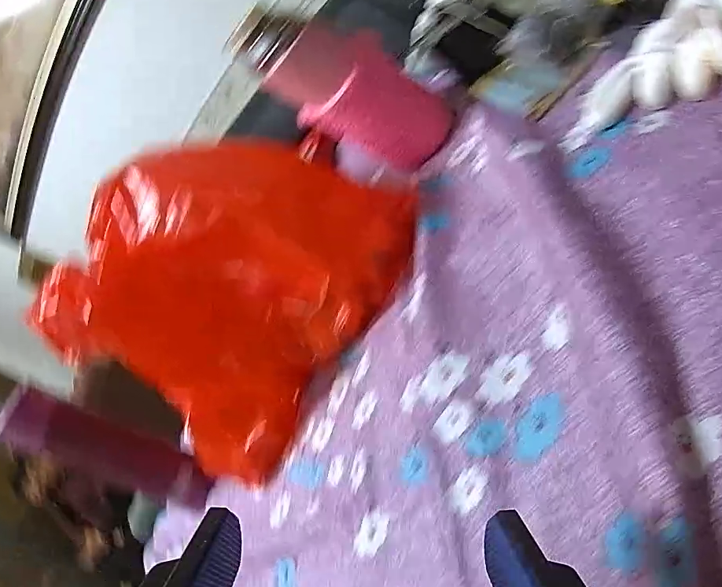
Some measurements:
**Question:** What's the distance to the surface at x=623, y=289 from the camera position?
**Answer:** 16.7 cm

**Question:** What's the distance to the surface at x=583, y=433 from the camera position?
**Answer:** 16.0 cm

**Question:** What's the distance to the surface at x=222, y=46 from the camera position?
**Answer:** 149.2 cm

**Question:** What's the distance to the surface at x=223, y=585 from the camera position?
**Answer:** 9.2 cm

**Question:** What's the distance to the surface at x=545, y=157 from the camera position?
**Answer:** 24.1 cm

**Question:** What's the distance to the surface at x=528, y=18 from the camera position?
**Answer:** 27.6 cm

